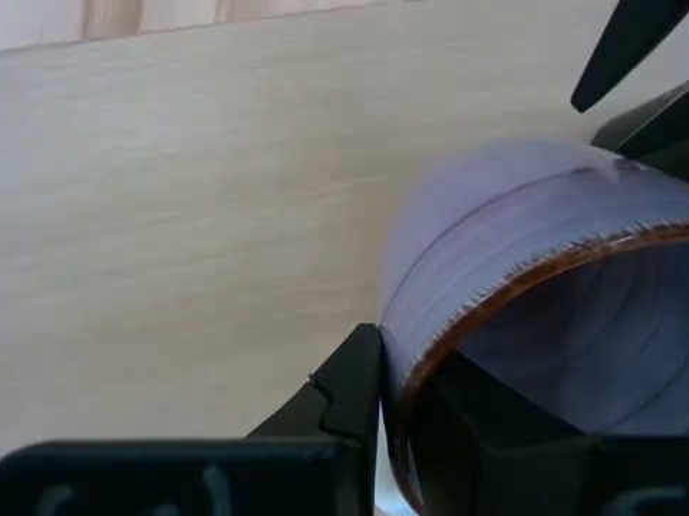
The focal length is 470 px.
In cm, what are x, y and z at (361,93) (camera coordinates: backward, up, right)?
(-19.1, 6.7, 0.7)

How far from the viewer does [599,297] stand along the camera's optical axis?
5.00 inches

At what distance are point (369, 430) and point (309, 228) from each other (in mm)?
128

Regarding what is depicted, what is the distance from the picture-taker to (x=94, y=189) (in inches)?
6.49

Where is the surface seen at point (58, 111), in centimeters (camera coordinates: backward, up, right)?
(-16.3, 5.2, -10.1)

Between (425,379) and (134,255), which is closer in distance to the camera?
(425,379)

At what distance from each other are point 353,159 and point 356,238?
0.03 meters

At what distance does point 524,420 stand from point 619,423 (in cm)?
7.8

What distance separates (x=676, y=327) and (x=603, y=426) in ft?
0.10

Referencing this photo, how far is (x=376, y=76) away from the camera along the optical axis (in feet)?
0.63

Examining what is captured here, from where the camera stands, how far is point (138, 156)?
0.17 metres

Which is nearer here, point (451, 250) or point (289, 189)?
point (451, 250)

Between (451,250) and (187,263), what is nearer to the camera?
(451,250)

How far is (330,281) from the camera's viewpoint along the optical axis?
0.603ft

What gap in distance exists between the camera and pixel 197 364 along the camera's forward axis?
0.17 m

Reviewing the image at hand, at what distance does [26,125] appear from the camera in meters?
0.16

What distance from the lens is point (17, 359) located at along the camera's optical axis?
0.16 meters
